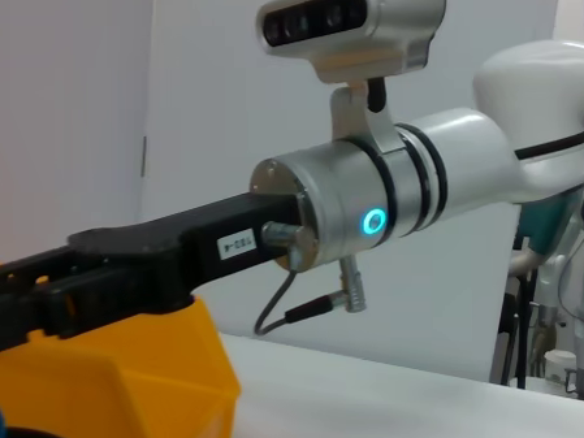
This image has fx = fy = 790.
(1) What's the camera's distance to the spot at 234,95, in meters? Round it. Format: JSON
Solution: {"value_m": 0.85}
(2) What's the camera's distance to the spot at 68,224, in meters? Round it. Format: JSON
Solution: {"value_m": 0.74}
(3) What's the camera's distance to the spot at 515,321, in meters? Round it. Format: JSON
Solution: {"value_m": 2.51}
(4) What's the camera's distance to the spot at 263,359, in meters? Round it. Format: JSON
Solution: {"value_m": 0.80}
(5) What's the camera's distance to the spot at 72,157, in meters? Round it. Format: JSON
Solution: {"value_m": 0.72}
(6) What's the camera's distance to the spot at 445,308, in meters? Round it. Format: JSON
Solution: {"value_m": 0.83}
